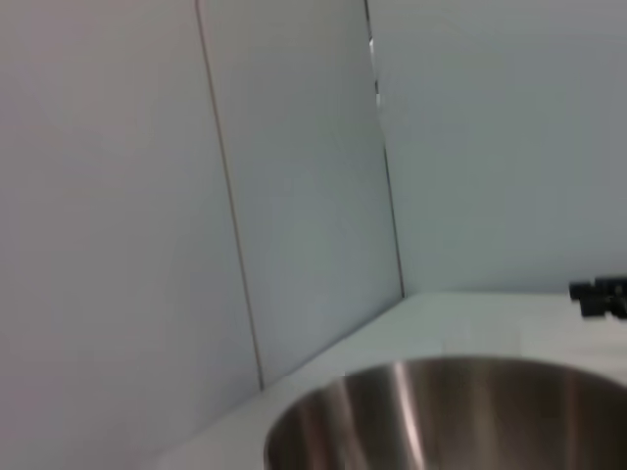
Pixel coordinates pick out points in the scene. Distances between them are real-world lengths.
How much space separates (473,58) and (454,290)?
0.350m

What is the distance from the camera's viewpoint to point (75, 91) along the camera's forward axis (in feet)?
1.685

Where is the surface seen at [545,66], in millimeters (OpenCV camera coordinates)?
(321, -232, 813)

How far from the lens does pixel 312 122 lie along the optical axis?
2.563 feet

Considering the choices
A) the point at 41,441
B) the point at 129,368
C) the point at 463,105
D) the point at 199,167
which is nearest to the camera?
the point at 41,441

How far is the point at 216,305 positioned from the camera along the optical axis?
0.632 m

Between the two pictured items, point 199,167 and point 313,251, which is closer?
point 199,167

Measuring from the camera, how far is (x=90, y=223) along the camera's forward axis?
0.515 metres

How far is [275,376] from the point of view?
2.305 ft

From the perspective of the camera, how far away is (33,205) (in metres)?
0.479

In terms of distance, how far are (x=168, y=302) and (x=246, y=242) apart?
12.6 cm

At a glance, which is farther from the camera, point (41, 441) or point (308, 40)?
point (308, 40)

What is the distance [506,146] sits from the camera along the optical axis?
85.9 cm

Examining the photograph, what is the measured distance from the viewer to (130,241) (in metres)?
0.546

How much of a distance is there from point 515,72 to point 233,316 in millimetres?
517

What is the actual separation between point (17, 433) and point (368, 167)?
0.600 meters

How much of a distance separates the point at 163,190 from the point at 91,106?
0.100m

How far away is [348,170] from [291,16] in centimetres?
22.2

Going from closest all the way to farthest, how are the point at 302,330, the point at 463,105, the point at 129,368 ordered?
the point at 129,368
the point at 302,330
the point at 463,105

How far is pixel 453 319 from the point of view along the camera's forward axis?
0.916m

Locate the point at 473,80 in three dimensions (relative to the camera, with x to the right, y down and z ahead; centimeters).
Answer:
(23.9, -22.6, 86.2)

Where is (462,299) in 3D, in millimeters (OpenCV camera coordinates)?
(246, 97, 944)
